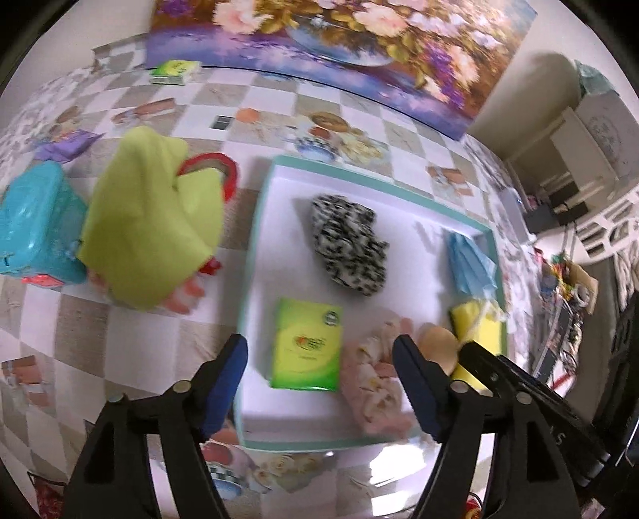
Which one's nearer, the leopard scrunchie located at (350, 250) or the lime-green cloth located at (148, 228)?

The lime-green cloth, it seems.

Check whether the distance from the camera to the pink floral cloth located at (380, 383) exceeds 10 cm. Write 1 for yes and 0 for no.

1

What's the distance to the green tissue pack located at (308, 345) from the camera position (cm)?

About 16.3 cm.

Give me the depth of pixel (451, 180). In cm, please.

About 32.3 cm from the camera.

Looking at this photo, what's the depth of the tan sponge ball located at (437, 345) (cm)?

Depth: 20.9 cm.

